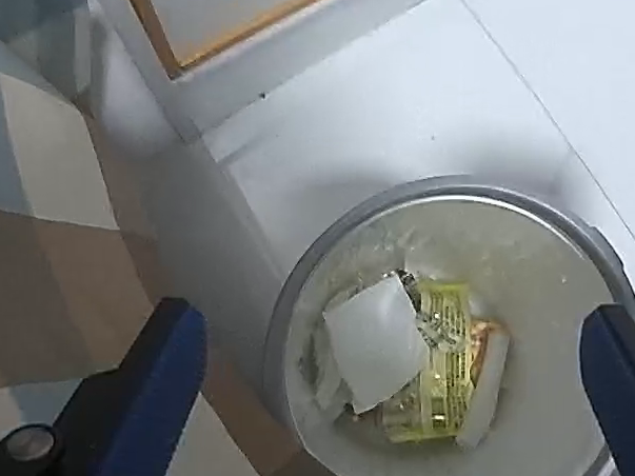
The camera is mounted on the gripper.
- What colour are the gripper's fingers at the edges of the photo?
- The gripper's fingers are dark blue and black.
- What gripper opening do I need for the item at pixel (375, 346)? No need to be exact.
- 0.07 meters
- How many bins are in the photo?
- Just one.
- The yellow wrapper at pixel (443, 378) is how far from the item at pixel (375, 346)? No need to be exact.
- Looks like 0.06 meters.
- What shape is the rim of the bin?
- The rim of the bin is round.
